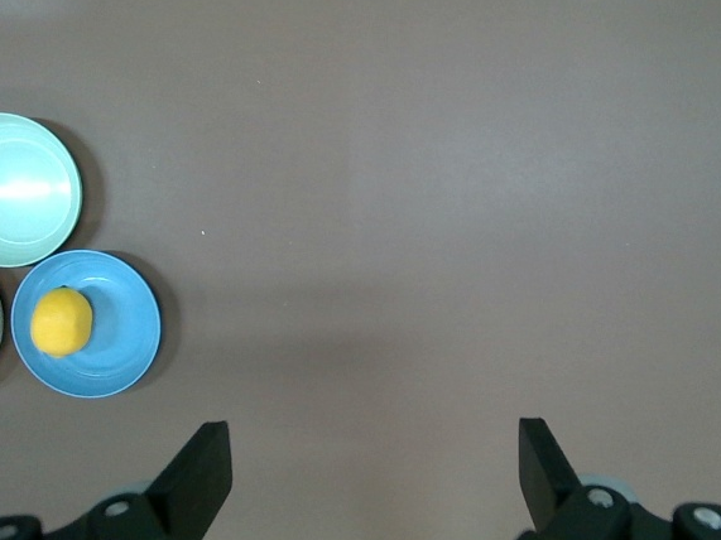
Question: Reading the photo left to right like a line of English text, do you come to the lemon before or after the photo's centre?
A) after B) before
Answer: B) before

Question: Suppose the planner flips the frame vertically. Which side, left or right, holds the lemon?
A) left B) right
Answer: A) left

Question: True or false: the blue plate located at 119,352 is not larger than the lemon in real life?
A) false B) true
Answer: A) false

